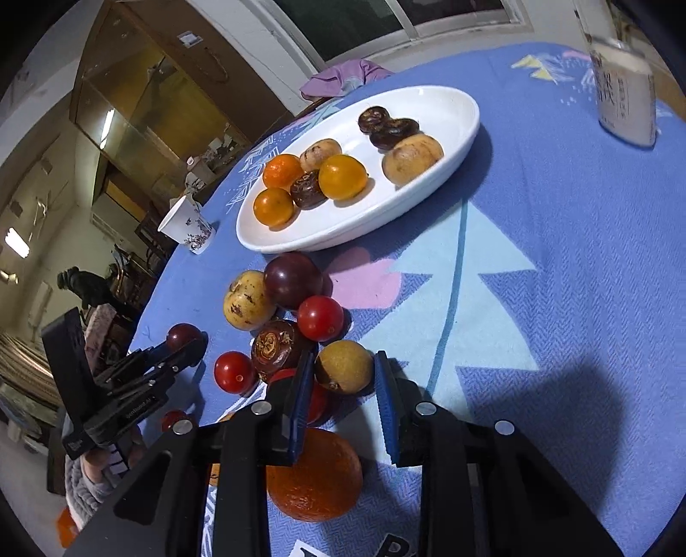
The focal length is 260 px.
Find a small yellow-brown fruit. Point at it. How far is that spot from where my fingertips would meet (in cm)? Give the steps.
Where the fingertips would meet: at (346, 364), depth ≈ 12.9 cm
Small yellow-brown fruit: at (345, 366), depth ≈ 11.7 cm
Ahead = object depth - fingertip depth = 11.7 - 12.9 = -1.2 cm
Right of the fingertips ≈ -0.1 cm
Down from the fingertips ≈ -0.3 cm
Total distance = sqrt(ahead^2 + right^2 + down^2) = sqrt((-1.2)^2 + (-0.1)^2 + (-0.3)^2) = 1.2 cm
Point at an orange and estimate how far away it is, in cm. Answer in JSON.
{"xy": [315, 475], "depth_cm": 8.1}
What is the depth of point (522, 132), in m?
0.157
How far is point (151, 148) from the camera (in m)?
1.168
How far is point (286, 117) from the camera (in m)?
1.213
